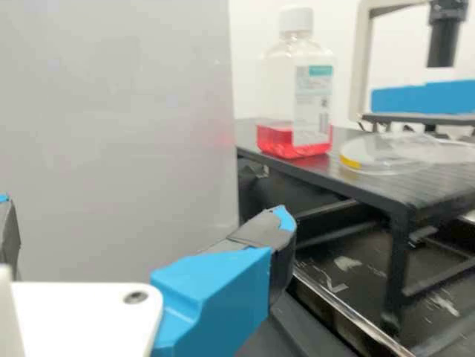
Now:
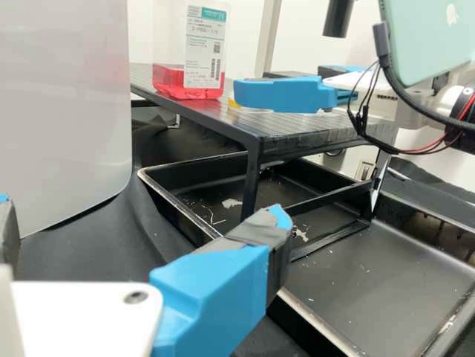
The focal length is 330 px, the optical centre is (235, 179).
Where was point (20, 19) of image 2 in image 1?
[147, 107]
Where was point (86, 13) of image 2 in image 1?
[199, 91]
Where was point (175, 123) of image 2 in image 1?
[264, 173]
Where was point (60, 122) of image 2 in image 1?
[179, 195]
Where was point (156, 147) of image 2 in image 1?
[251, 201]
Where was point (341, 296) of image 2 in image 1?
out of view
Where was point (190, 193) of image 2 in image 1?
[298, 253]
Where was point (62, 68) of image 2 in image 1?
[181, 145]
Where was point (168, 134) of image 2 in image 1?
[262, 186]
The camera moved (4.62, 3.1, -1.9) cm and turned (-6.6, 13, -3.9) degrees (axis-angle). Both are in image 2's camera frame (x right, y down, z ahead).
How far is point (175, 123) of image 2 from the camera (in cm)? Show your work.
Same point in image 1: (264, 173)
Lens distortion: small
Corrected for the turn = (264, 173) rotated by (6.6, -13, 3.9) degrees = (190, 134)
Parallax in x = 190 - 175 = 15 px
Pixels from centre = 190 - 235 = -45 px
Depth = (focal length * move right - pixels from centre * move ahead) / parallax = (330 * 4.62 - (-45) * (-1.9)) / 15 = (1524.6 - 85.5) / 15 = 1439.1 / 15 = 95.9 cm
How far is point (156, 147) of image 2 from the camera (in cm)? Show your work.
Same point in image 1: (251, 201)
Lens distortion: small
Corrected for the turn = (251, 201) rotated by (6.6, -13, 3.9) degrees = (175, 161)
Parallax in x = 175 - 156 = 19 px
Pixels from centre = 175 - 235 = -60 px
Depth = (focal length * move right - pixels from centre * move ahead) / parallax = (330 * 4.62 - (-60) * (-1.9)) / 19 = (1524.6 - 114) / 19 = 1410.6 / 19 = 74.2 cm
